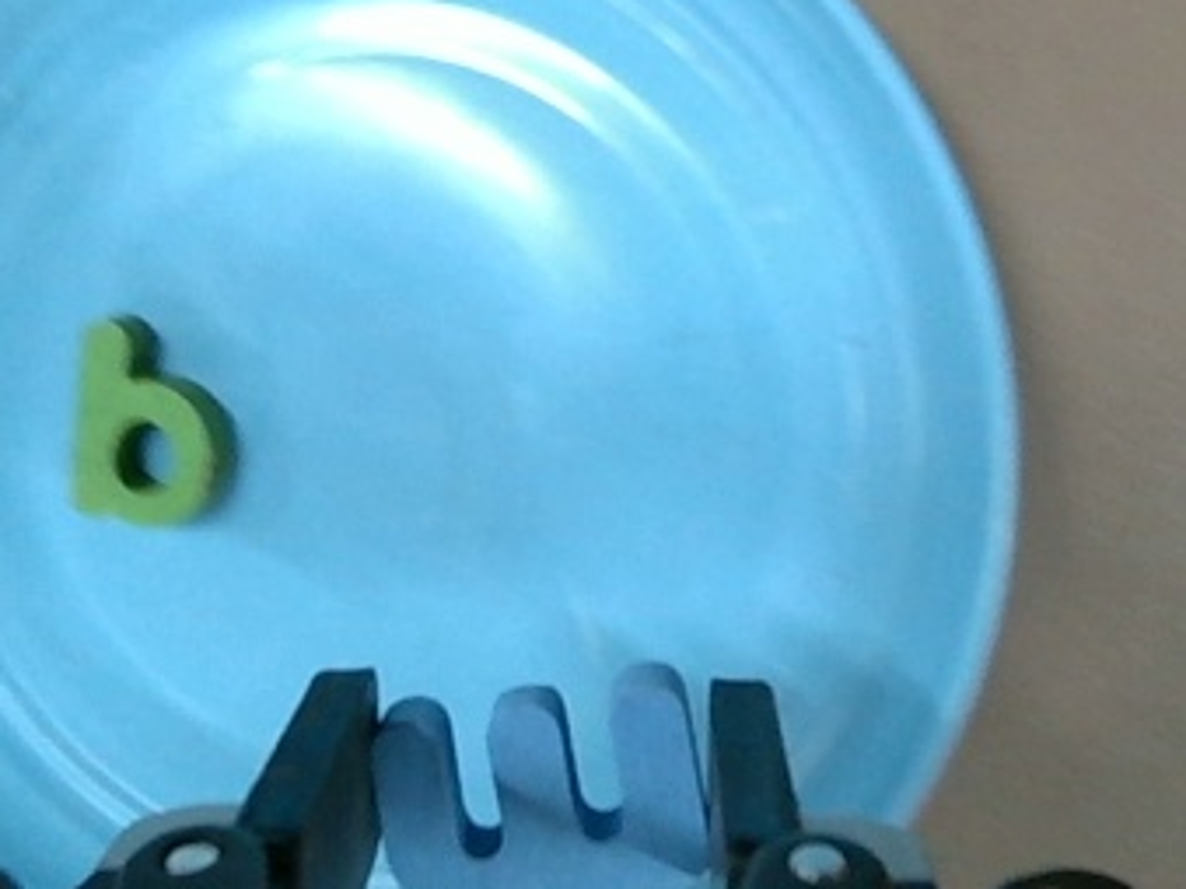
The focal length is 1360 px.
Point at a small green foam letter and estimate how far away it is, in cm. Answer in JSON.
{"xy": [159, 446], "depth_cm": 22.2}
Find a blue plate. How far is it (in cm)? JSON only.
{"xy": [491, 159], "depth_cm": 21.3}
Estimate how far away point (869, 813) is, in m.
0.19
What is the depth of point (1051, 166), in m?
0.21
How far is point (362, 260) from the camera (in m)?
0.22
